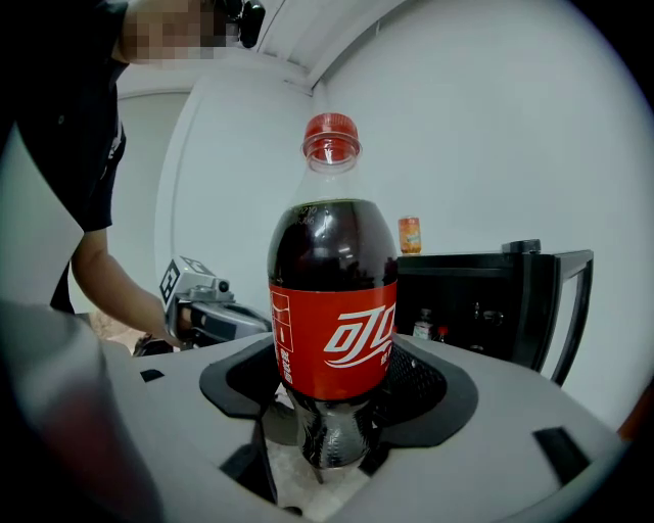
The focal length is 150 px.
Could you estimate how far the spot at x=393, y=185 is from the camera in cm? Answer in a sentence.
It's roughly 65.3 cm from the lens.

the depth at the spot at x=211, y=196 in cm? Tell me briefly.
68.9 cm or so.

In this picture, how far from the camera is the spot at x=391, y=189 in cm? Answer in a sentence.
It's roughly 66.3 cm from the lens.

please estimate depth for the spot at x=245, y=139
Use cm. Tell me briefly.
Roughly 77.7 cm from the viewpoint.

